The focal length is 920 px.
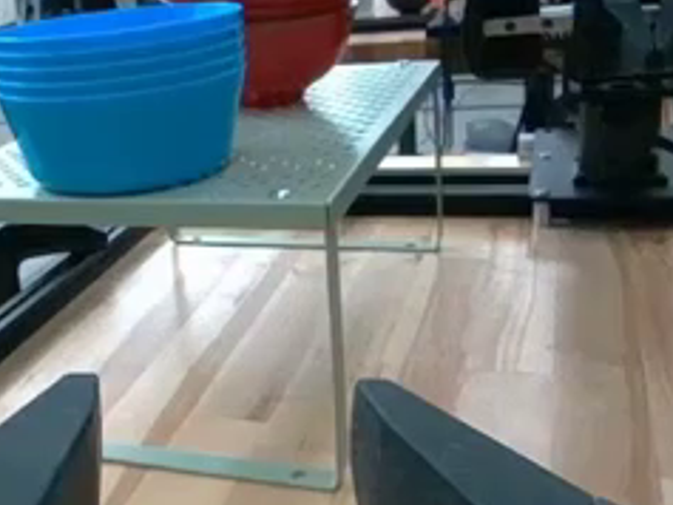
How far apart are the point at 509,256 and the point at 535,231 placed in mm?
58

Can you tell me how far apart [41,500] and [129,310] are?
58.2cm

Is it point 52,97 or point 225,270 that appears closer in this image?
point 52,97

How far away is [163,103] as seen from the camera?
39.2cm

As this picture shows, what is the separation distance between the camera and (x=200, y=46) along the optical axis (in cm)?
39.4

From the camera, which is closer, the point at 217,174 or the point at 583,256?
the point at 217,174

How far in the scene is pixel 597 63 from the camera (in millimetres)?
533

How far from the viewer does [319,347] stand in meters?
0.566

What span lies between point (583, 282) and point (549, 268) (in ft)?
0.101

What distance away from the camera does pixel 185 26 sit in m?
0.385

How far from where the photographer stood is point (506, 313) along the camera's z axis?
59.8 centimetres

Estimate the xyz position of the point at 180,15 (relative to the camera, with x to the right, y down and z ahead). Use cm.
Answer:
(-8.0, -12.0, 46.2)

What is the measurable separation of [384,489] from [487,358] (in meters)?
0.451

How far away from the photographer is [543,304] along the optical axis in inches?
23.99

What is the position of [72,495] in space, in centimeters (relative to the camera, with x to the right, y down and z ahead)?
(-2.3, 2.1, 7.8)

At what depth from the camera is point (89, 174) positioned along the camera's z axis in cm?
39.9

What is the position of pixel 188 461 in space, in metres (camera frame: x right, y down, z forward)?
(-0.074, 0.104, 0.450)

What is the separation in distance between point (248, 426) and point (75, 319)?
0.208m

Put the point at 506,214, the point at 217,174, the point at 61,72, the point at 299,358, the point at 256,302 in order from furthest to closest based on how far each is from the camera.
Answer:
the point at 506,214 → the point at 256,302 → the point at 299,358 → the point at 217,174 → the point at 61,72

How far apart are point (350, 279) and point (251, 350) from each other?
127mm

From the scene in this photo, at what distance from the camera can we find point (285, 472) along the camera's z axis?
43.8 centimetres

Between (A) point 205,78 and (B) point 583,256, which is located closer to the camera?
(A) point 205,78

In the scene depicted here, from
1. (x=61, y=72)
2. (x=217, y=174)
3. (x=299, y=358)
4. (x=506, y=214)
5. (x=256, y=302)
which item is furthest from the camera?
(x=506, y=214)
